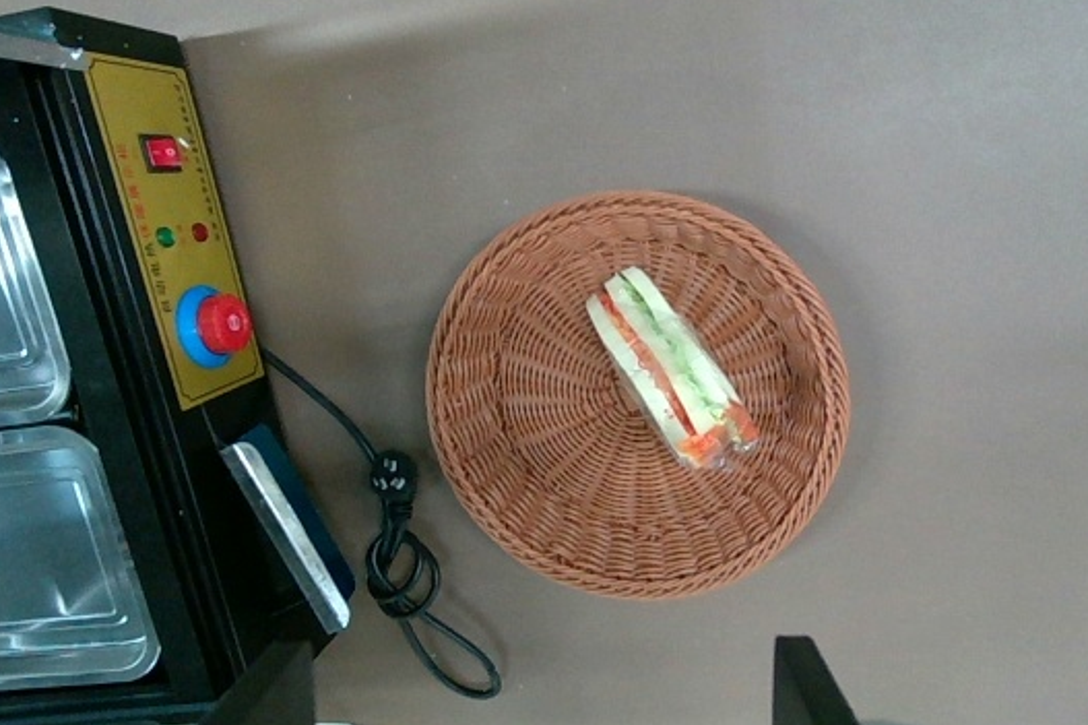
Let me know the depth of the reddish-brown wicker basket. 0.602 m
Before I do anything, I need to know how wide the reddish-brown wicker basket is. 0.291 m
